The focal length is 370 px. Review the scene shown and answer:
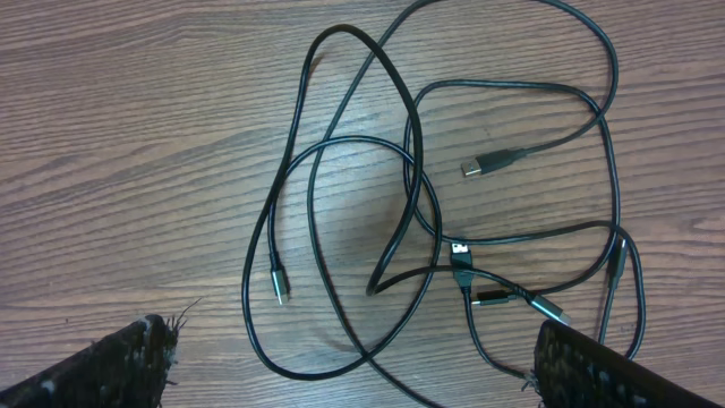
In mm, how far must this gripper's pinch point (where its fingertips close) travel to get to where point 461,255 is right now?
216

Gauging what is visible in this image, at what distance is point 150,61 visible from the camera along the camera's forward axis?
0.986 feet

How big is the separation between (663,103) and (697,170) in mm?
61

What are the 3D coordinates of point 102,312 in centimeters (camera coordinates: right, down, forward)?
(-22.5, 9.6, 31.8)

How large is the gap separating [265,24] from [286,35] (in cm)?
1.9

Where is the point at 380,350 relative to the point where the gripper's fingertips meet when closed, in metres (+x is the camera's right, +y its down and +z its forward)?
(0.017, 0.090, 0.214)

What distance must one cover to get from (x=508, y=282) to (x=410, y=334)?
9.2cm

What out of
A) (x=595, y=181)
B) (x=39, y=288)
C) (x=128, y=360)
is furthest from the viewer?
(x=39, y=288)

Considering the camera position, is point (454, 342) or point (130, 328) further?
point (454, 342)

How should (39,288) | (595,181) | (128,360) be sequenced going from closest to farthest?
1. (128,360)
2. (595,181)
3. (39,288)

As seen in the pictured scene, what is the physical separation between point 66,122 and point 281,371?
0.913ft

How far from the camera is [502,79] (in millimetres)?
292

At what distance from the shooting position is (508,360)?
30.8 cm

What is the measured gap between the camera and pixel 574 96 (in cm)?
29.1

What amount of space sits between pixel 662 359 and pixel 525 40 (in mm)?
287

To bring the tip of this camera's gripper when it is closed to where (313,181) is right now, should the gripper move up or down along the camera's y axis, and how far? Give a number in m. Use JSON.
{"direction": "up", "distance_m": 0.051}

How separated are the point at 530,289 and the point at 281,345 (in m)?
0.215

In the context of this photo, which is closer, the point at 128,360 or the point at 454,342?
the point at 128,360

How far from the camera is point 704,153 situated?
0.290 m

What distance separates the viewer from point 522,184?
0.297 m

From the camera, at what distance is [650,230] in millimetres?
296

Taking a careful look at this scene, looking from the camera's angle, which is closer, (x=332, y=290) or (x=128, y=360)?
(x=128, y=360)

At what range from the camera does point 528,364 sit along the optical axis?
1.011ft

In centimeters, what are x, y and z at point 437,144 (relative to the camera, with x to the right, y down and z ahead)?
(6.3, -4.6, 29.7)

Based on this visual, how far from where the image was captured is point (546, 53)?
289mm

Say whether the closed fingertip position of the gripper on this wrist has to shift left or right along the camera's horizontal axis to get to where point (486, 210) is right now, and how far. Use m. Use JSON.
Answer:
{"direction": "right", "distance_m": 0.104}

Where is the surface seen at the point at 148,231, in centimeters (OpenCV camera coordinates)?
(-17.9, 2.5, 31.1)
